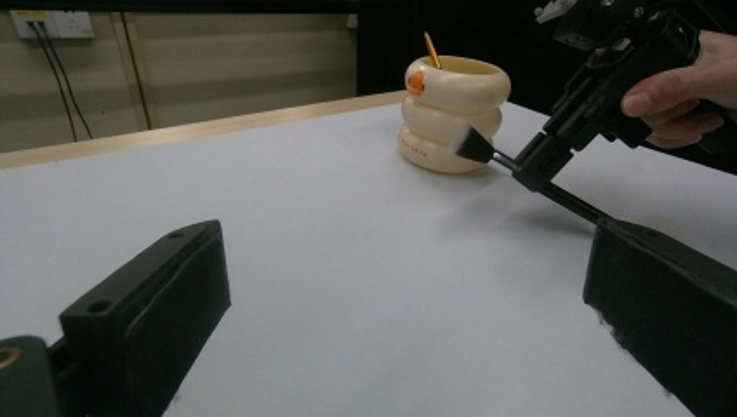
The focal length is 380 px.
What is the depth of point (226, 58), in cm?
147.4
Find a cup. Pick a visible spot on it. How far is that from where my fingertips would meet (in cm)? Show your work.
Where the fingertips would meet: at (400, 234), depth ≈ 11.4 cm
Cup: at (459, 91), depth ≈ 33.3 cm
Forward = object depth - fingertip depth = 33.3 - 11.4 = 21.9 cm
Right of the fingertips ≈ 7.1 cm
Down from the fingertips ≈ -11.2 cm
Total distance = √(forward² + right² + down²) = √(21.9² + 7.1² + (-11.2)²) = 25.6 cm
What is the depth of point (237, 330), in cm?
20.4
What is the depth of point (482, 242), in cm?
29.1
